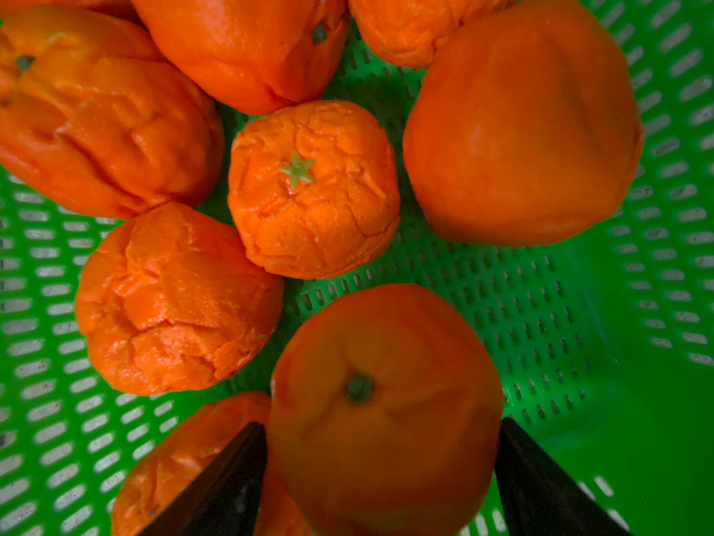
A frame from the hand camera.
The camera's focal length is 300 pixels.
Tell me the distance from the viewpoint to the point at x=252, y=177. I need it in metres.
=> 0.098 m
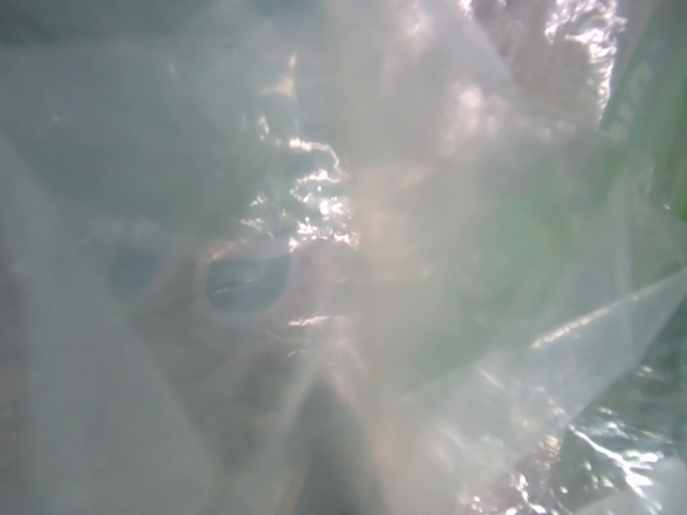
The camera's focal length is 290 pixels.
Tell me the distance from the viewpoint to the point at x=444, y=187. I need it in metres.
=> 0.089 m
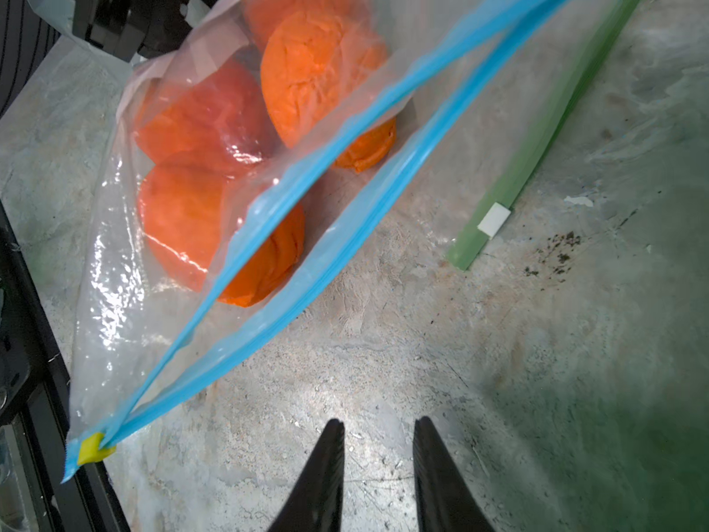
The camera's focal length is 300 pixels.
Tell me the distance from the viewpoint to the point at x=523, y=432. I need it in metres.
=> 0.120 m
